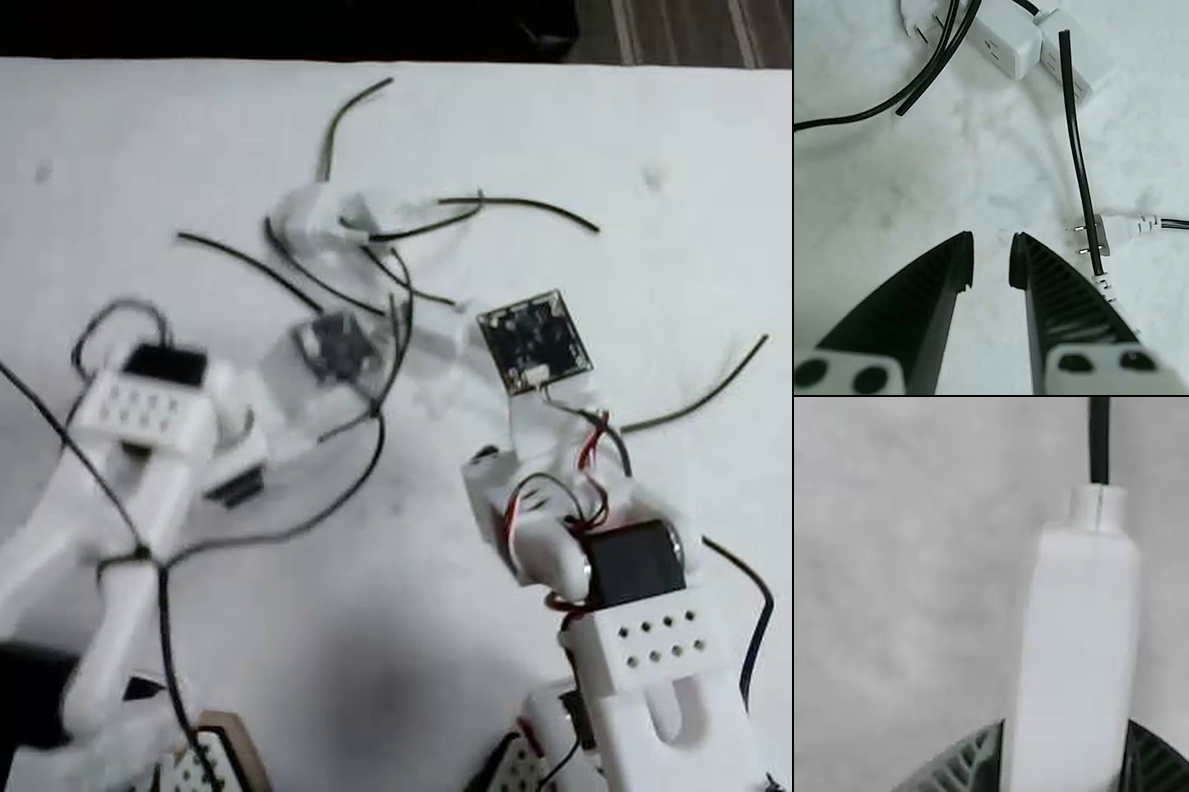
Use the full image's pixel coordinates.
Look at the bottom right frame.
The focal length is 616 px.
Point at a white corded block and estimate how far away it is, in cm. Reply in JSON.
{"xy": [1078, 632], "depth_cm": 10.6}
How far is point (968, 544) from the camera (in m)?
0.133
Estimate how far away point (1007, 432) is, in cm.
12.4
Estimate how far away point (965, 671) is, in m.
0.144
